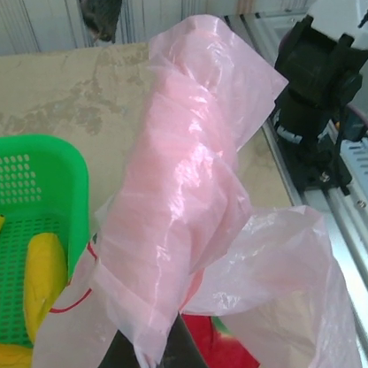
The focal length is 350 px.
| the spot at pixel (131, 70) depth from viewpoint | 57cm |
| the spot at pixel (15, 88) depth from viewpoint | 54cm |
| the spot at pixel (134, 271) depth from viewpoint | 6cm |
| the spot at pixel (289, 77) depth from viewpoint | 41cm |
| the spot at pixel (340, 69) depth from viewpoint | 37cm |
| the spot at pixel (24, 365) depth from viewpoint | 25cm |
